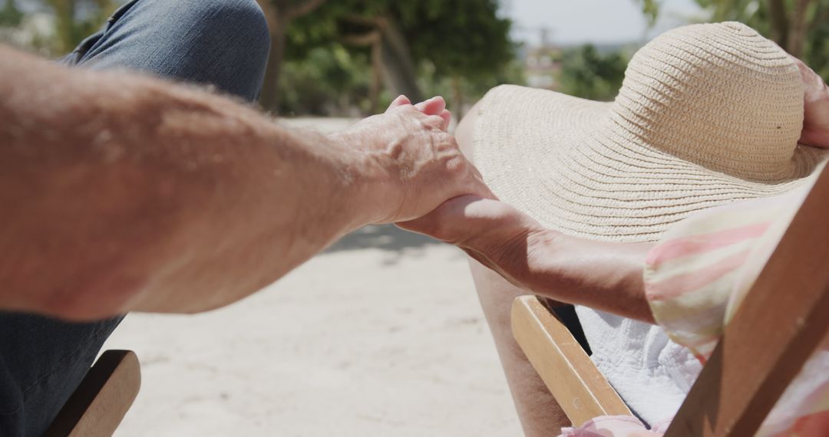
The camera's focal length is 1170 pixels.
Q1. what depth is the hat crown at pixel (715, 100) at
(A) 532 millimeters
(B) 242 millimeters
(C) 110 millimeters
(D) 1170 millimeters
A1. D

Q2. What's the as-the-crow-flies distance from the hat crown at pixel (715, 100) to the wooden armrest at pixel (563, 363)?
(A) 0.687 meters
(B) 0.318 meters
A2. B

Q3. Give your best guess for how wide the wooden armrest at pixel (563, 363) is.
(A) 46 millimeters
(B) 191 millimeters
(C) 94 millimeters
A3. A

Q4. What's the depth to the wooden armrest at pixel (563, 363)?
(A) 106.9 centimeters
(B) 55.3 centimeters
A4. A

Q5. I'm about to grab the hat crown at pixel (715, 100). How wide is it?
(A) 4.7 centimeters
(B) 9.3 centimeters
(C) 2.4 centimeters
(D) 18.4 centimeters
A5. D

